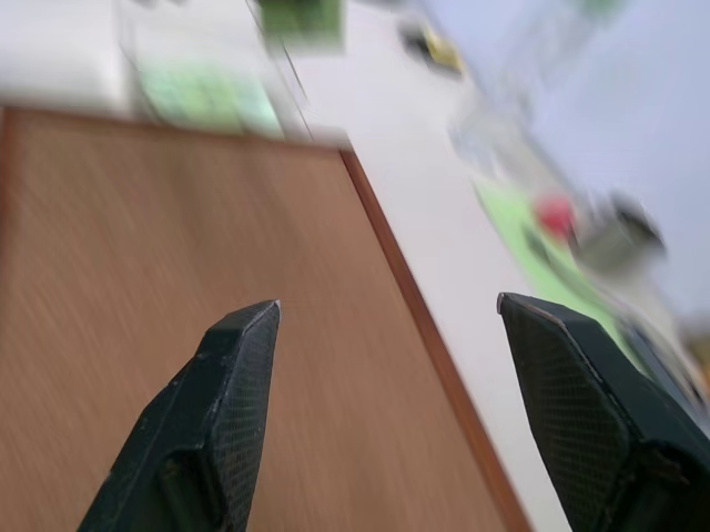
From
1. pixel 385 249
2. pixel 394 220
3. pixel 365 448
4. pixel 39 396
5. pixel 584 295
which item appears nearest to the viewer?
pixel 39 396

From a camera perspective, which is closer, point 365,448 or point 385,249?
point 365,448

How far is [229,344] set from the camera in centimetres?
7.5

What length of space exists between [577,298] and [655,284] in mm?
197

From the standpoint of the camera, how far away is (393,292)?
1.149ft

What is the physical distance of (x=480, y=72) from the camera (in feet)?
2.667

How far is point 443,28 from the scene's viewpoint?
87.4 cm

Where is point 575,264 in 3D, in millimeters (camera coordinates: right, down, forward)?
(275, -3, 529)

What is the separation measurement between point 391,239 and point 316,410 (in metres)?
0.176

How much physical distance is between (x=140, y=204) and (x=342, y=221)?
158 mm

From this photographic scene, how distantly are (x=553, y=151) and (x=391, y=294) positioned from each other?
51.5 cm

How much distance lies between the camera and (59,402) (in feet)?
0.697

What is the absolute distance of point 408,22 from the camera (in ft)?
2.727

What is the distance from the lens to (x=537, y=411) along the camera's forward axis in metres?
0.085

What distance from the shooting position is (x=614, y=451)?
0.060 m

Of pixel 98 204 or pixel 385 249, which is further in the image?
pixel 385 249

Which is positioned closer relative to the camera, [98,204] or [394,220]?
[98,204]

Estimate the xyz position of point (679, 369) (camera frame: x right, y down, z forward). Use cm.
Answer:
(37.3, 11.7, 48.9)

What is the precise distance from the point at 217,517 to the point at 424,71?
2.464ft

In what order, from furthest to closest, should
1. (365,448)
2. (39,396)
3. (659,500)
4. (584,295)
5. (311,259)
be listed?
(584,295), (311,259), (365,448), (39,396), (659,500)

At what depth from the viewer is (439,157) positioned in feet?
1.793

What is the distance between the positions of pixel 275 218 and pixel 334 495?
7.99 inches

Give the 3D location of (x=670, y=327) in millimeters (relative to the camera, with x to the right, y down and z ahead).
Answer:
(399, 76, 538)
